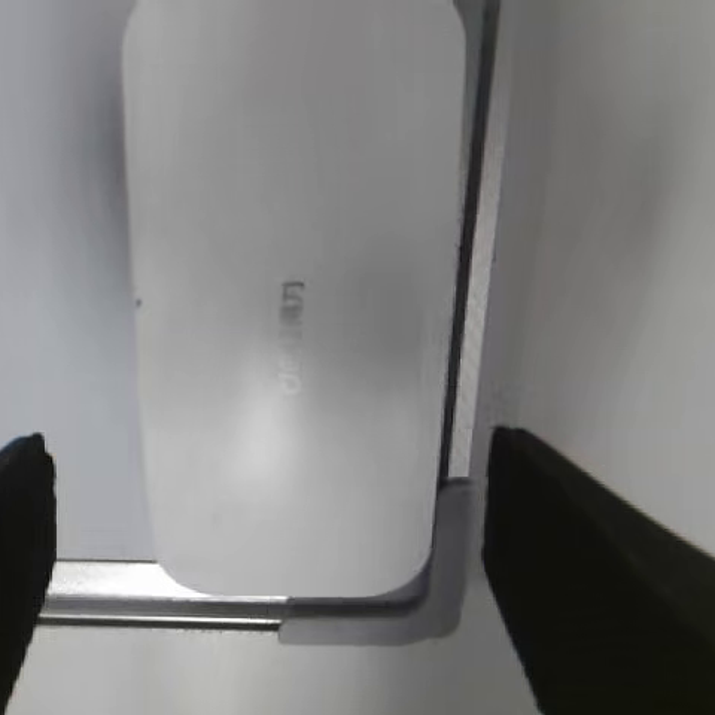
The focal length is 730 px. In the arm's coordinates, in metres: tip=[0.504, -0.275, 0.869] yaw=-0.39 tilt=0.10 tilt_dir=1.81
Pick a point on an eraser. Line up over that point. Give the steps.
Eraser: pixel (295, 285)
Going straight down, the gripper lands at: (274, 392)
Error right in the picture ≈ 0.004 m
Error up in the picture ≈ 0.023 m
Picture right, in the arm's axes = (cos(yaw), sin(yaw)) = (cos(-0.39), sin(-0.39)) = (0.925, -0.380)
Picture up, in the arm's axes = (-sin(yaw), cos(yaw)) = (0.380, 0.925)
Move = error right × picture right + error up × picture up = 0.004 × (0.925, -0.380) + 0.023 × (0.380, 0.925) = (0.012, 0.020) m
Target = tip + move = (0.504, -0.275) + (0.012, 0.020) = (0.516, -0.255) m
Distance to move = √(0.012² + 0.020²) = 0.023 m
Lined up already (within 0.02 m)? 0.023 ≥ 0.02, so no
